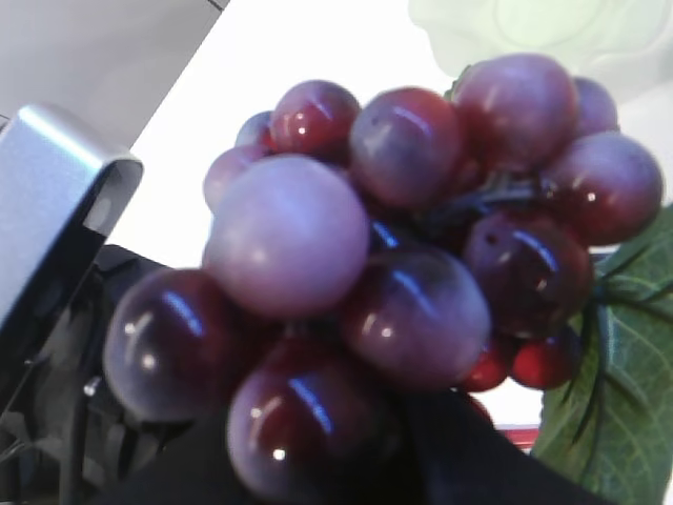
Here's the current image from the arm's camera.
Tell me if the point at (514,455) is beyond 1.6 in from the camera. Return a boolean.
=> True
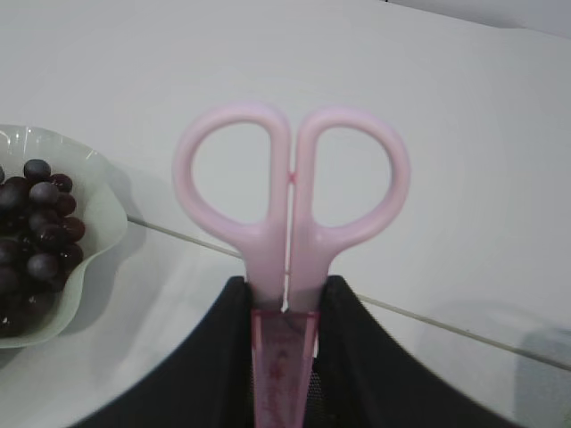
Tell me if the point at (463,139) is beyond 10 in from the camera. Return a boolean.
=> True
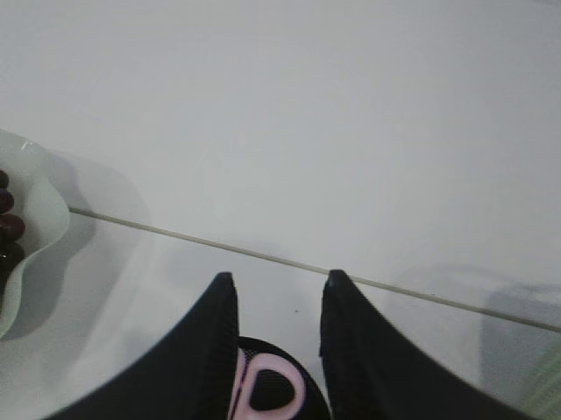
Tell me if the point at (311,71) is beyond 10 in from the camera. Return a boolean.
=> True
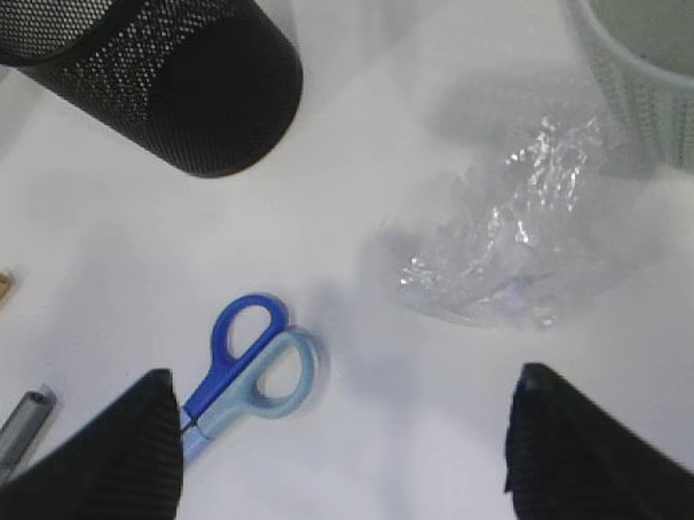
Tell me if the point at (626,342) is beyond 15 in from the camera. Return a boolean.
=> False
